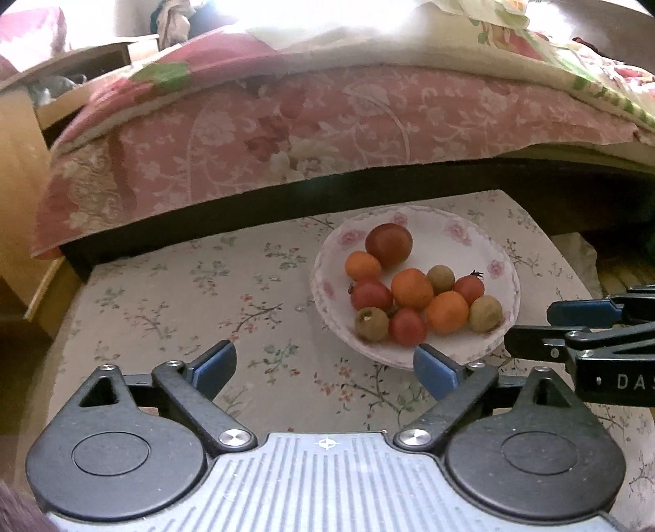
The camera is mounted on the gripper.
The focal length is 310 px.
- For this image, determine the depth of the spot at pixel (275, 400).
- 0.219 metres
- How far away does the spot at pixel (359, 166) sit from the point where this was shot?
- 0.322 metres
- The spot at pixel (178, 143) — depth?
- 0.283 metres
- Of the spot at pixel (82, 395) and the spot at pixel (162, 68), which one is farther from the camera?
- The spot at pixel (162, 68)
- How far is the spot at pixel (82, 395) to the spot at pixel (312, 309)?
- 0.219 metres
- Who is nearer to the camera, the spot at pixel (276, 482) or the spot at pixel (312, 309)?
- The spot at pixel (276, 482)
